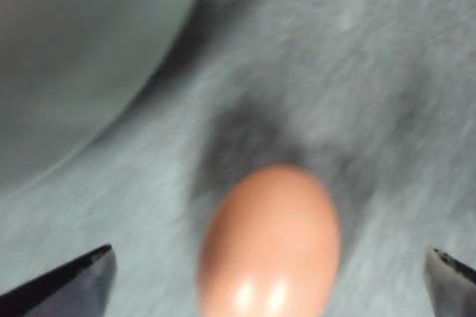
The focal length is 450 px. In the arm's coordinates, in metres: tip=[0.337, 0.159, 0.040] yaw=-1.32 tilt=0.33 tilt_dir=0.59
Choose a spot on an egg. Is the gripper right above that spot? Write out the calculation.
Egg: at (268, 262)
Where the gripper would land: (279, 257)
Gap right in the picture ≈ -0.002 m
Gap up in the picture ≈ 0.000 m
Picture right, in the arm's axes = (cos(yaw), sin(yaw)) = (cos(-1.32), sin(-1.32)) = (0.248, -0.969)
Picture up, in the arm's axes = (-sin(yaw), cos(yaw)) = (0.969, 0.248)
Move = gap right * picture right + gap up * picture up = -0.002 * (0.248, -0.969) + 0.000 * (0.969, 0.248) = (0.000, 0.002) m
New position = tip + move = (0.337, 0.159) + (0.000, 0.002) = (0.337, 0.161) m
Distance to move = sqrt(0.000^2 + 0.002^2) = 0.002 m
Lined up (within 0.02 m)? 0.002 < 0.02, so yes
